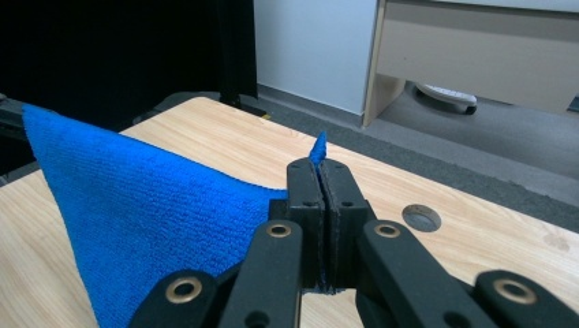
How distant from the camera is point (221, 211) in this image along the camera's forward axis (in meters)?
0.119

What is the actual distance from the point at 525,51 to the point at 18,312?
1.520 m

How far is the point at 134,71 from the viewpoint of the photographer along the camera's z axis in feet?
4.836

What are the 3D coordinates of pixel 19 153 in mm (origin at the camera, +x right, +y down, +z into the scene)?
(-1273, -52, 1394)

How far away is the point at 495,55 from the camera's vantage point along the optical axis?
116.0cm

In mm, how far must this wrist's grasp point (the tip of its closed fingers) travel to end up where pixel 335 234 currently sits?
35

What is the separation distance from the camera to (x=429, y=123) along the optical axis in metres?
1.677

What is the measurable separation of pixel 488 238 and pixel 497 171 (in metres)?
1.202

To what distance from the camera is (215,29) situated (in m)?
1.544

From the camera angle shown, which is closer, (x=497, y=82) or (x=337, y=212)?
(x=337, y=212)

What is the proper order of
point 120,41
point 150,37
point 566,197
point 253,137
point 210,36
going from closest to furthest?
point 253,137 < point 566,197 < point 120,41 < point 150,37 < point 210,36

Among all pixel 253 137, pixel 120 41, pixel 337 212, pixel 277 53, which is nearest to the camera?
pixel 337 212

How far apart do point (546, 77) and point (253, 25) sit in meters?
1.300

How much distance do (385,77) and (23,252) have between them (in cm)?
165.7

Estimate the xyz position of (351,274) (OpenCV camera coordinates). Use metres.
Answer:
(0.017, 0.029, 0.080)

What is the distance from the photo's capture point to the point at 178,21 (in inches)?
61.64

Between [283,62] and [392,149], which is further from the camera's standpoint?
[283,62]

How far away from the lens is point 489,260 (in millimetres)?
342

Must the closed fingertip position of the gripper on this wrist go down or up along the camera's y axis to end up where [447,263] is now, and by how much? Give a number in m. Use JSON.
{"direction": "down", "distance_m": 0.106}

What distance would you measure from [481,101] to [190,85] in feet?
5.937

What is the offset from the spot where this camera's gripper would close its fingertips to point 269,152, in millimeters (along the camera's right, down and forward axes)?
(-41, -30, 409)

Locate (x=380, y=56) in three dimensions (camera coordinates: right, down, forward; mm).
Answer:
(452, -530, 1450)

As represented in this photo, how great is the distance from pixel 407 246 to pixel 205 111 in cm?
63.5

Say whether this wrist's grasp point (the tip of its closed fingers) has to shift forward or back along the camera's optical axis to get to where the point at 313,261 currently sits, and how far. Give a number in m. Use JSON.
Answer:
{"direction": "back", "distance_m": 0.031}

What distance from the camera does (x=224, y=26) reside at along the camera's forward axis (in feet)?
5.072

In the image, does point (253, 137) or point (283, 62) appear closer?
point (253, 137)

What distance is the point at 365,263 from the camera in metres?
0.068
